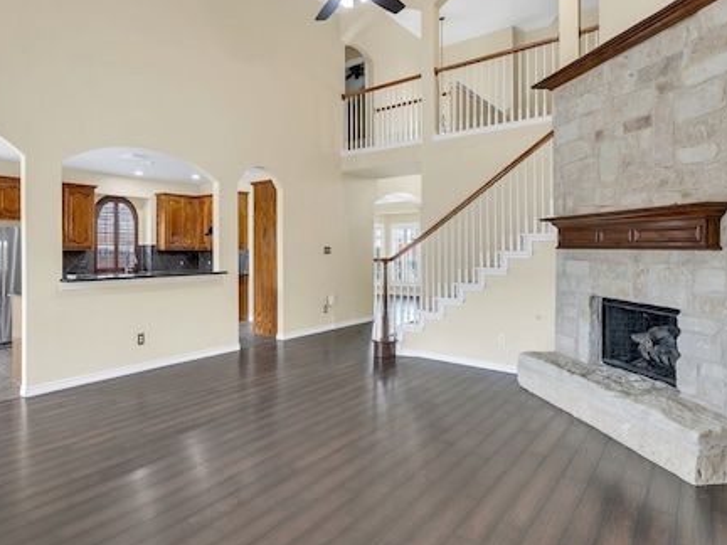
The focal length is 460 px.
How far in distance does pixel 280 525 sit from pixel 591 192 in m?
3.46

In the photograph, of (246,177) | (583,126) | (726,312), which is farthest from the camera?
(246,177)

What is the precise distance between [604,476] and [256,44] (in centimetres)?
591

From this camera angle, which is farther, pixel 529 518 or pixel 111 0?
pixel 111 0

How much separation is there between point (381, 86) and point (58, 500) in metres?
6.66

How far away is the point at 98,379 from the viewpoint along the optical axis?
437 cm

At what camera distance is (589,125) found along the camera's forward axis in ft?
13.3

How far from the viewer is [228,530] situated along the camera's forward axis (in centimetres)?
216

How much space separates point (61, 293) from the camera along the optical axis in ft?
13.3

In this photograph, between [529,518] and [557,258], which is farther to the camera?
[557,258]

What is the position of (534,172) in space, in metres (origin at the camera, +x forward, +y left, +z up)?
(5.36, -1.84, 1.12)

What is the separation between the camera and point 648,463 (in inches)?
124

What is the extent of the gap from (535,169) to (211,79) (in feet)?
12.8

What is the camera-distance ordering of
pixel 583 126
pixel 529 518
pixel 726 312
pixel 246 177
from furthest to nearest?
pixel 246 177 > pixel 583 126 > pixel 726 312 > pixel 529 518

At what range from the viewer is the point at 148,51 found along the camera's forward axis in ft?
15.2

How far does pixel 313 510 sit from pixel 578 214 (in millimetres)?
3228

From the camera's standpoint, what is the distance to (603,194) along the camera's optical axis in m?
3.94

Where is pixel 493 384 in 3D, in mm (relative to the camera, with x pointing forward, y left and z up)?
(4727, -1219, -1068)

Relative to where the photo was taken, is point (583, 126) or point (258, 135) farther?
point (258, 135)

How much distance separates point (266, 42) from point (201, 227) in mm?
4128

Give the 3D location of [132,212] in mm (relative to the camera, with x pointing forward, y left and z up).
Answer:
(8322, 4457, 1149)

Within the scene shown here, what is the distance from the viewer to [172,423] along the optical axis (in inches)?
135

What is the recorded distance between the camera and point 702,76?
10.3ft
